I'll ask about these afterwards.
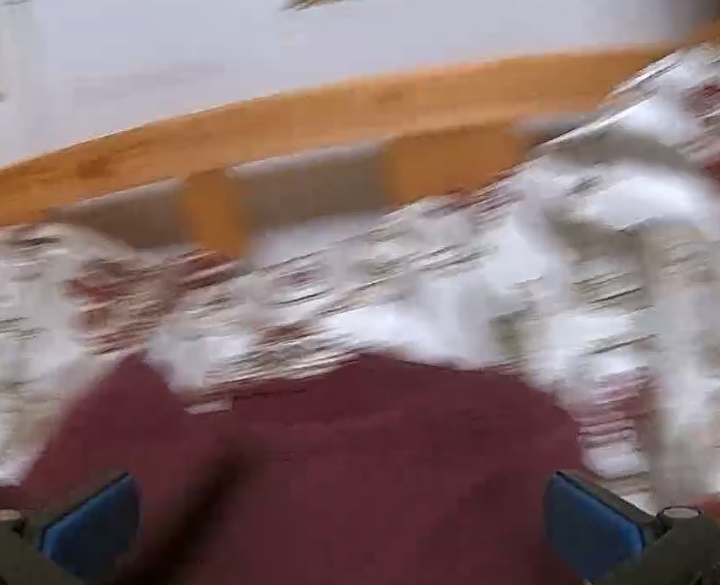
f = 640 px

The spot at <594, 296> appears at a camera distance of 13.2 inches.
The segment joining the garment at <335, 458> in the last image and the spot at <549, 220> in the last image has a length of 8.5 inches.
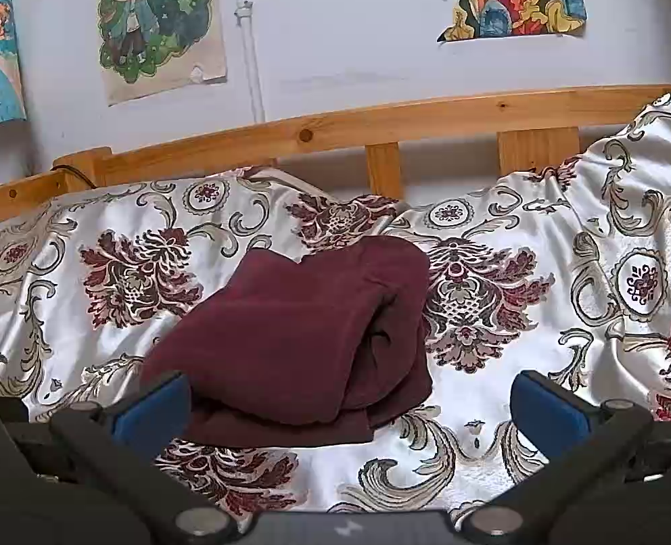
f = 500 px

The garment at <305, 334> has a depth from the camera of 13.9 inches.
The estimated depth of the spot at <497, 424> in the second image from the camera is 12.5 inches.
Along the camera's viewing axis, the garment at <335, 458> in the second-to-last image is 11.5 inches out.
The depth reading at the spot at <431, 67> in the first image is 20.9 inches.
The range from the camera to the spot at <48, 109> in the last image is 34.8 inches.
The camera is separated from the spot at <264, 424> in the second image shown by 13.7 inches.
